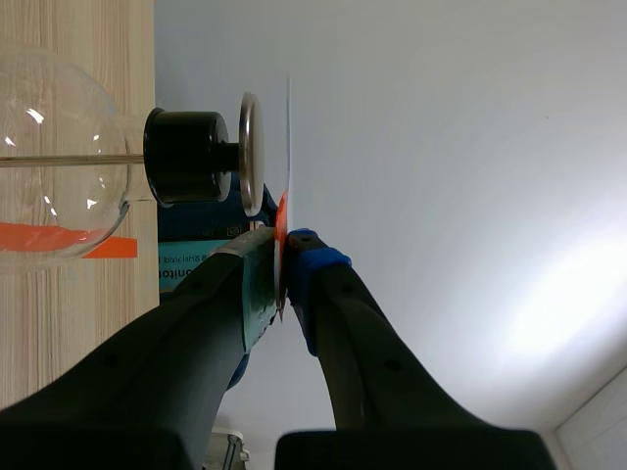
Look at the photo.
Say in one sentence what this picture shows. A black gripper holds a thin, flat item beside a clear glass vessel that has a black stopper and a metal disc on top.
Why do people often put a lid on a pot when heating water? A lid keeps heat in, so the water boils sooner.
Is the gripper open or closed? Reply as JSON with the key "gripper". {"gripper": "closed"}
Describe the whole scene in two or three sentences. The view is turned sideways, with a light wood-grain surface on the left and a plain pale wall filling much of the right. A round glass vessel with a black stopper, a metal rod and a metal disc stands on the wood, and black gripper fingers with blue bands hold a thin item next to the disc. Behind them is a dark blue and teal box with printing on it, and a bright patch of light shines on the wall.
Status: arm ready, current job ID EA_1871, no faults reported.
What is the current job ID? EA_1871
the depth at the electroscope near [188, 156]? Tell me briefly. Depth: 13.6 centimeters.
